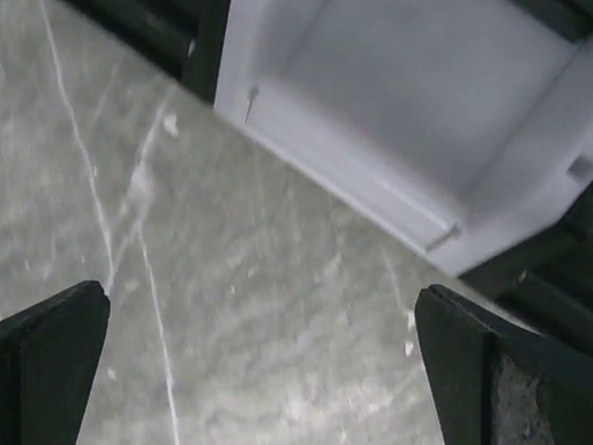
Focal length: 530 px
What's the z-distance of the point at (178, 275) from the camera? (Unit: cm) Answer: Roughly 27.0 centimetres.
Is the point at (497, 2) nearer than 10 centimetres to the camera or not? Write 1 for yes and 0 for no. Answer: 0
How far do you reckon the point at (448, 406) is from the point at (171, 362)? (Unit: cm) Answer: Roughly 19.1 centimetres.
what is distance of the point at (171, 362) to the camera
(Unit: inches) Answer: Roughly 11.0 inches.
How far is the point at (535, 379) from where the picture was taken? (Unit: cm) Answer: Roughly 8.2 centimetres.
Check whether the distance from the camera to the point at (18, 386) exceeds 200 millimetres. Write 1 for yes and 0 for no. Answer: 0
